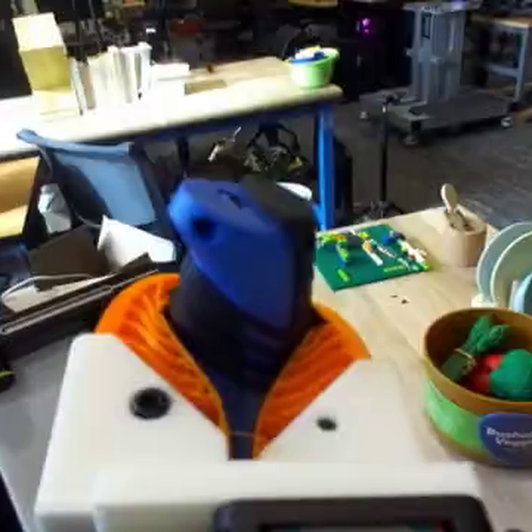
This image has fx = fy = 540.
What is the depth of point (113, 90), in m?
2.36
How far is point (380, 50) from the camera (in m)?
4.64
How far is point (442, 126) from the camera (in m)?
3.81
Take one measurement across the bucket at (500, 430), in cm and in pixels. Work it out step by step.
Physical size ~ 15.4 cm
Edge pixels: (501, 309), (501, 464)
Size in pixels = 464 - 309 = 155 px
